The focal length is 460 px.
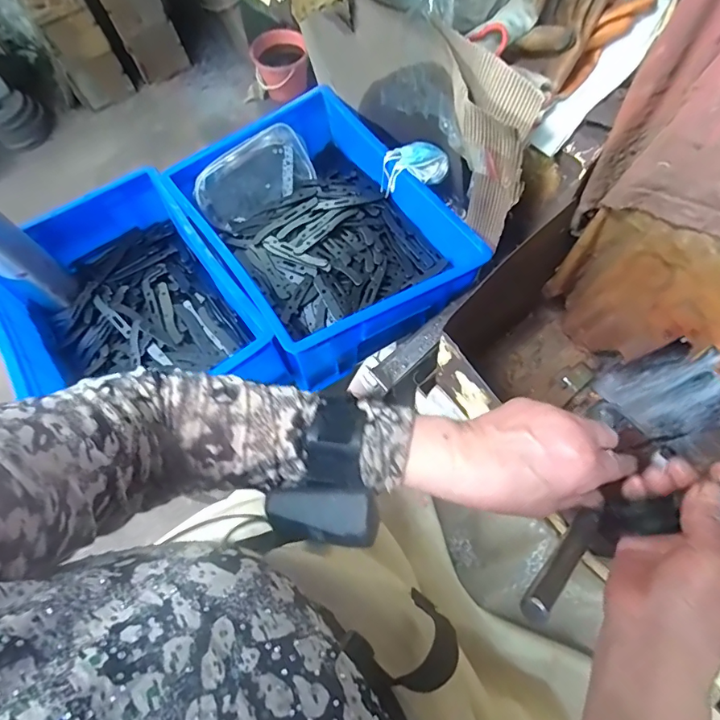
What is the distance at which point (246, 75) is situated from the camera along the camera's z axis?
1964 millimetres

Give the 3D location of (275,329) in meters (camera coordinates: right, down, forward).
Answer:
(-0.104, -0.037, 0.572)

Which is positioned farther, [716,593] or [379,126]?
[379,126]

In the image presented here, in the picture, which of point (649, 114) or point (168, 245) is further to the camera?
point (168, 245)

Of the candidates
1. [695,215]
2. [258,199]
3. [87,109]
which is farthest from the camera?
[87,109]

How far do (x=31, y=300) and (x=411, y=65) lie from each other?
25.35 inches

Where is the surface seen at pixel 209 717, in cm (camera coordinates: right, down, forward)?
(-5.4, 13.0, 16.8)

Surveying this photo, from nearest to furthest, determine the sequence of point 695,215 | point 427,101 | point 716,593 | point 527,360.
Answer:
point 716,593, point 695,215, point 427,101, point 527,360

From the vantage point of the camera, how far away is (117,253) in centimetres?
76.2

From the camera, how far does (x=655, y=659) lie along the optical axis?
0.254 m

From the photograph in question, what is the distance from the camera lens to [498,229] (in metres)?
0.602

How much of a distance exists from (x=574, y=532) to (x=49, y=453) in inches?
14.94

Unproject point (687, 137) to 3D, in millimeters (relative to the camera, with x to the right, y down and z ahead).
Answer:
(278, -189, 393)

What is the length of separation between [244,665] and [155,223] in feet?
2.503

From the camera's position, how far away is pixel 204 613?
0.192 m

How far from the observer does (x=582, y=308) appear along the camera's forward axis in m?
0.606

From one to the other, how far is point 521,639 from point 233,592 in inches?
17.62

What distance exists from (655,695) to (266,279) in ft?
2.043

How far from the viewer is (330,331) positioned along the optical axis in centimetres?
56.5

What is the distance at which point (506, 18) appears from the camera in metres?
0.494

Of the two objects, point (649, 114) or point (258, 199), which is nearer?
point (649, 114)

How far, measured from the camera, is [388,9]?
0.542 meters

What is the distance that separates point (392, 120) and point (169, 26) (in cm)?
172.3
